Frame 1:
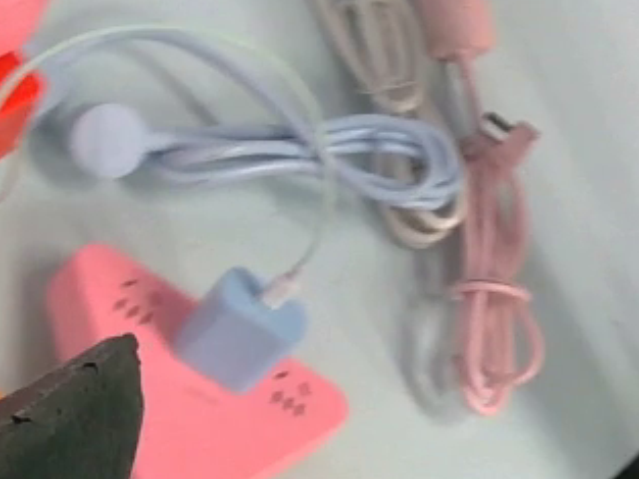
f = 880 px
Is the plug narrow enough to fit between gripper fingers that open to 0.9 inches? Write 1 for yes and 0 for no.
0

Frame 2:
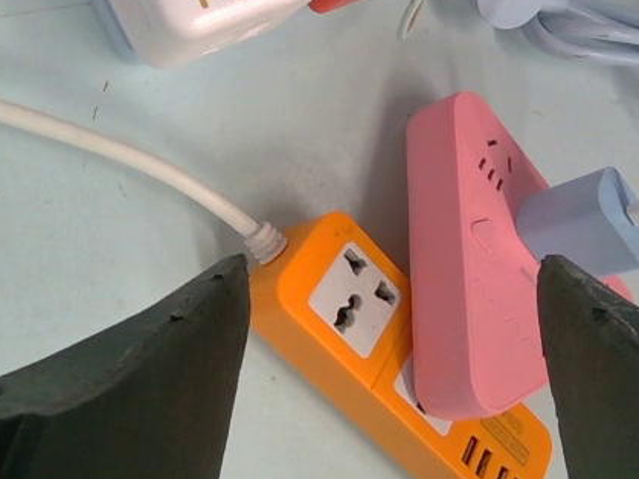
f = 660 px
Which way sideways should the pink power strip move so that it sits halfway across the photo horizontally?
Left.

